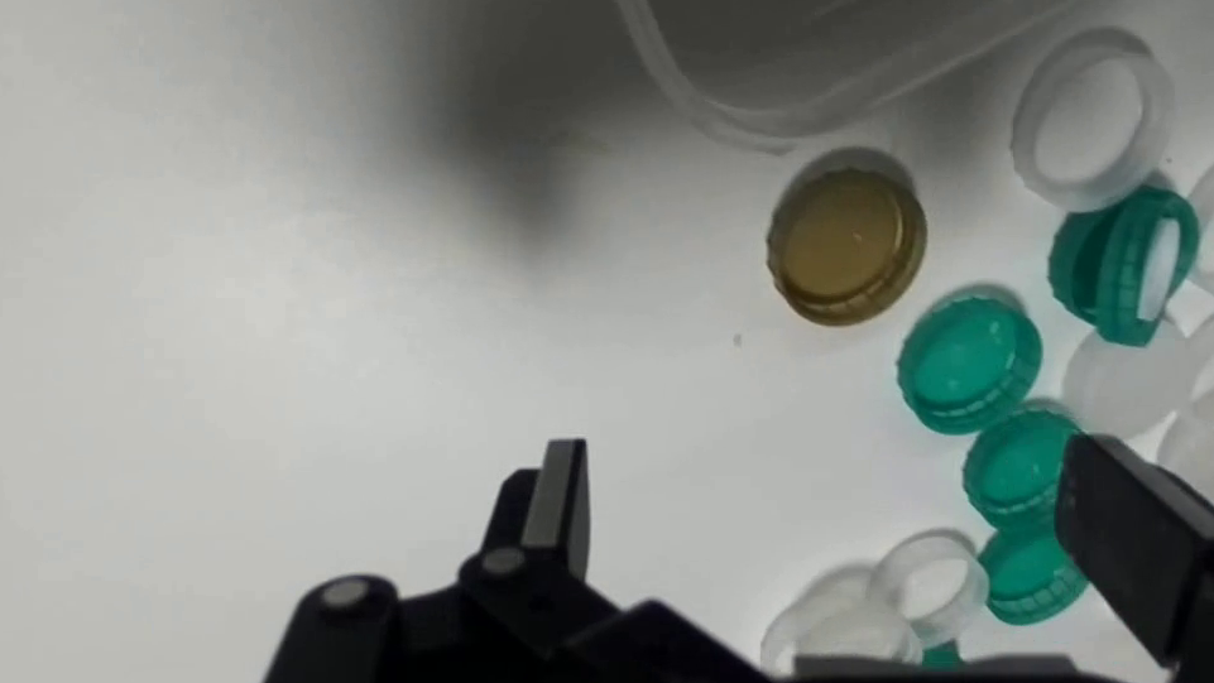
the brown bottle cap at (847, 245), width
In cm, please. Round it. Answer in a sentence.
A grasp on the brown bottle cap at (847, 245) requires a jaw opening of about 4 cm.

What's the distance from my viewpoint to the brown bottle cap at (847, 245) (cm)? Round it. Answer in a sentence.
The estimated depth of the brown bottle cap at (847, 245) from the camera is 22 cm.

